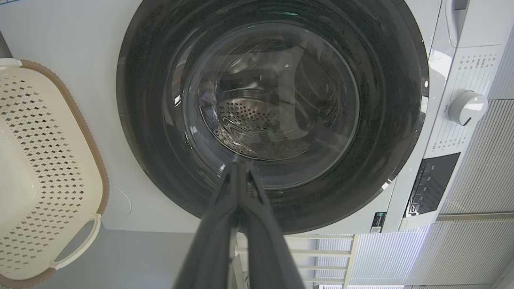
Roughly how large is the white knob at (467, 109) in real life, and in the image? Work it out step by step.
True size ~ 5.0 cm
Edges: (462, 125), (474, 92)
Apparent size = sqrt((474 - 462)**2 + (125 - 92)**2) = 35 px
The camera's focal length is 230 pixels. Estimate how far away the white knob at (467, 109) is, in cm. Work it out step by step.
Depth = focal length * true size / apparent size = 230 * 5.0 / 35 = 32.9 cm
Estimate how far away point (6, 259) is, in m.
0.311
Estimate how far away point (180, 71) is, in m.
0.346
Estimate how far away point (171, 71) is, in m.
0.336
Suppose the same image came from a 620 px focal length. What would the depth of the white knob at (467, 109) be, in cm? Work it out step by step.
Depth = focal length * true size / apparent size = 620 * 5.0 / 35 = 88.6 cm
